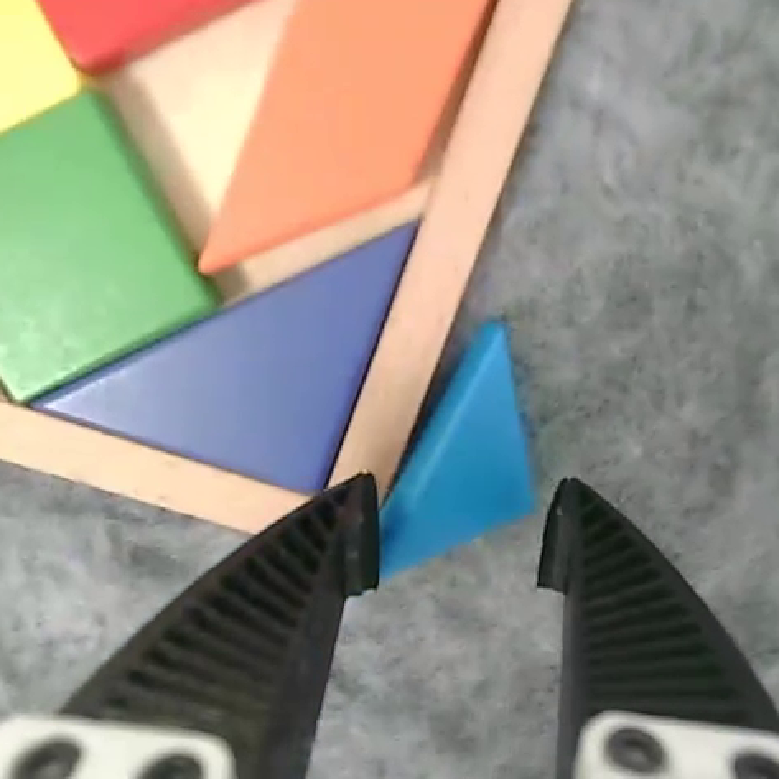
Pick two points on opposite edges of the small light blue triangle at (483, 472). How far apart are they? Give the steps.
Actual size ≈ 2.2 cm
Endpoints: (420, 438), (533, 499)
Size in the image = √((533 − 420)² + (499 − 438)²) = 128 px
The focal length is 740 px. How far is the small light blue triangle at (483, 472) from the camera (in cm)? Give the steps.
Distance = focal length × actual size / size in the image = 740 × 2.2 / 128 = 12.7 cm
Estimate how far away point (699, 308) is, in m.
0.128
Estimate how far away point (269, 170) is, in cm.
11.2
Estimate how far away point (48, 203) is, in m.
0.111
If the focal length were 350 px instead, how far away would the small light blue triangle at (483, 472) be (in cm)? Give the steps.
Distance = focal length × actual size / size in the image = 350 × 2.2 / 128 = 6.0 cm
